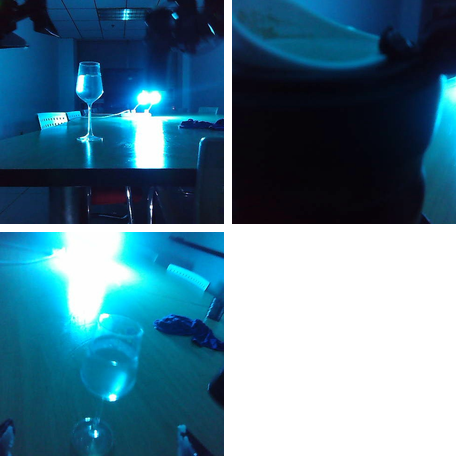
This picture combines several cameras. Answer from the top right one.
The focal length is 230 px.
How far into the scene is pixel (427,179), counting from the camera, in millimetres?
It's roughly 534 millimetres from the lens.
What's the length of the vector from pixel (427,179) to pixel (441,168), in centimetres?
Just about 6.0 centimetres.
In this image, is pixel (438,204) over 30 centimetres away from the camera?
Yes
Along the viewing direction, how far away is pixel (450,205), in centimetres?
That's 45.4 centimetres.
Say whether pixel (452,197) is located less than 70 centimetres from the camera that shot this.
Yes
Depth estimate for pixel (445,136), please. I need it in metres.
Approximately 0.723 metres.
